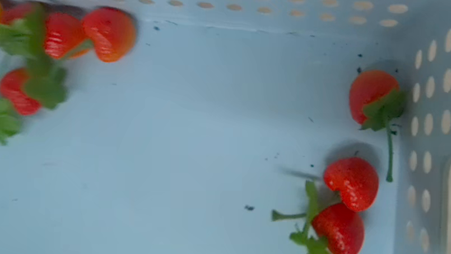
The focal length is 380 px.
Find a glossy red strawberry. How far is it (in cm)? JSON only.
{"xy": [351, 178], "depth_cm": 18.6}
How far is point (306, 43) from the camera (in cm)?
20.9
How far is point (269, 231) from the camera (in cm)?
20.0
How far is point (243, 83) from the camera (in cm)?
20.9
